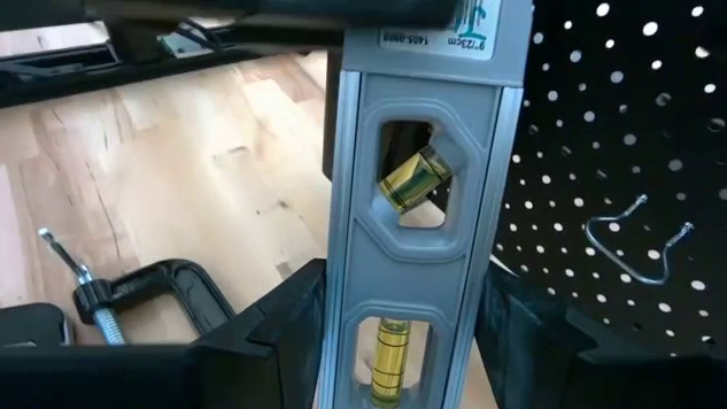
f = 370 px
Operator: Would you say the spot at (28, 129) lies more than 20 centimetres from where the camera is?
a: Yes
b: No
Robot: a
Operator: The spot at (252, 395) or the spot at (48, 112): which one is farther away from the camera?
a: the spot at (48, 112)
b: the spot at (252, 395)
Robot: a
Operator: What's the z-distance of the spot at (354, 37) from the camera?
a: 8 centimetres
b: 5 centimetres
c: 14 centimetres
Robot: a
